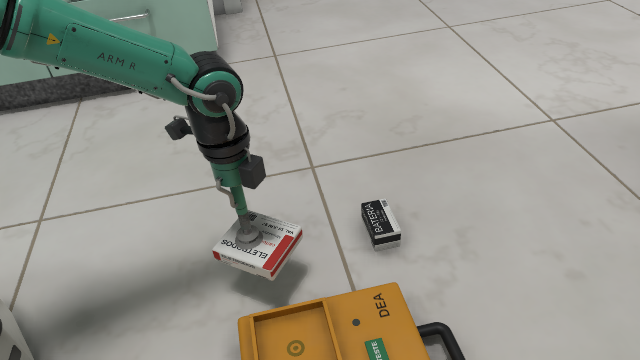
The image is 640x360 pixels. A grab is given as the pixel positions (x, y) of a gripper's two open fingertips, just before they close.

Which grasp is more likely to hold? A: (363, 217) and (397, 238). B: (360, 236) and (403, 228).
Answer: B

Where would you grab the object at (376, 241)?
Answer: [[358, 231], [401, 224]]

